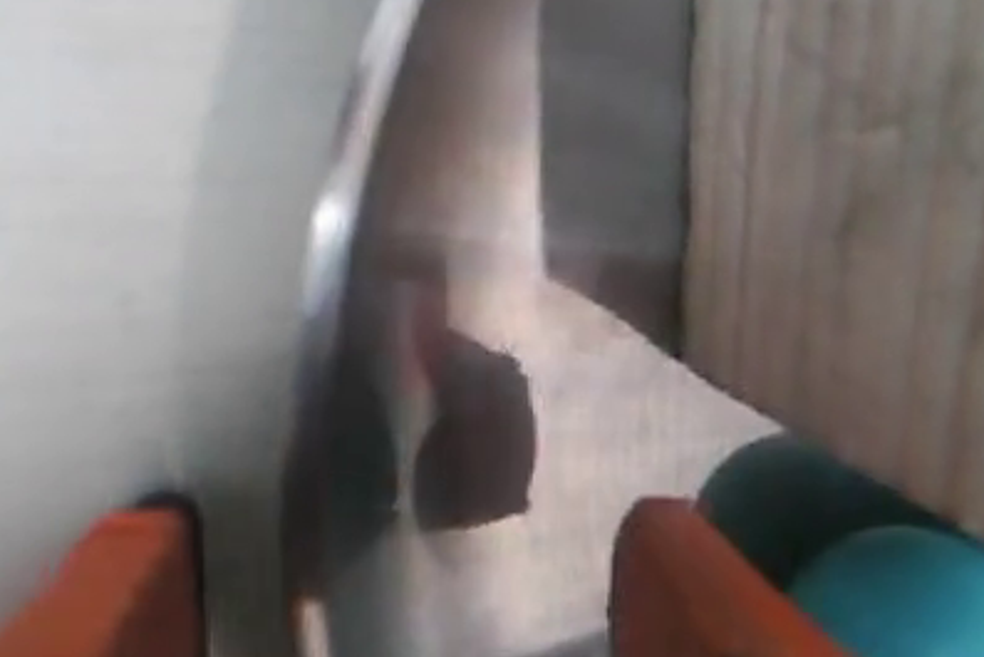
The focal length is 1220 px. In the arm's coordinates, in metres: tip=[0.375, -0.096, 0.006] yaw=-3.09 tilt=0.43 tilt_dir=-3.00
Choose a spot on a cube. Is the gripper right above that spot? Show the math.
Cube: pixel (878, 216)
Spot straight below the gripper: (406, 569)
Offset right in the picture ≈ 0.036 m
Offset up in the picture ≈ 0.038 m
Picture right, in the arm's axes = (cos(yaw), sin(yaw)) = (cos(-3.09), sin(-3.09)) = (-0.999, -0.052)
Picture up, in the arm's axes = (-sin(yaw), cos(yaw)) = (0.052, -0.999)
Move = offset right * picture right + offset up * picture up = 0.036 * (-0.999, -0.052) + 0.038 * (0.052, -0.999) = (-0.034, -0.040) m
Goal = tip + move = (0.375, -0.096) + (-0.034, -0.040) = (0.341, -0.136) m
Distance to move = sqrt((-0.034)^2 + (-0.040)^2) = 0.052 m
Lined up (within 0.02 m)? 0.052 >= 0.02, so no
